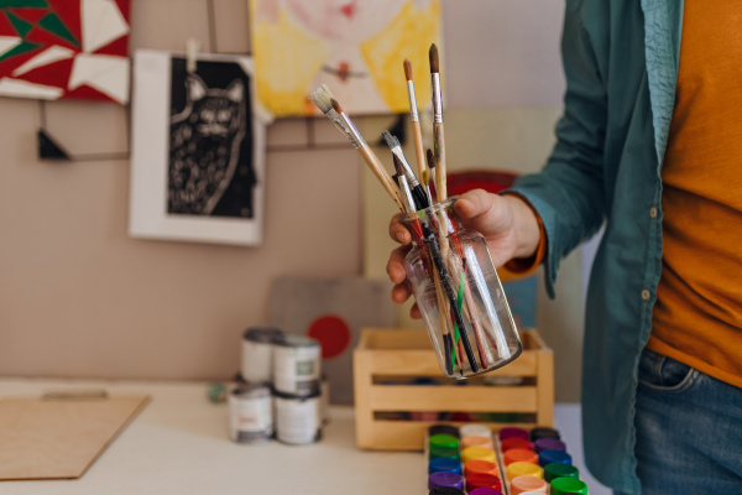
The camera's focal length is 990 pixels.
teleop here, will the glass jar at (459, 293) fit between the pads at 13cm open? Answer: yes
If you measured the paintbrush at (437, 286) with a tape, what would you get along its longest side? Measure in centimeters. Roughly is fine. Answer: 19
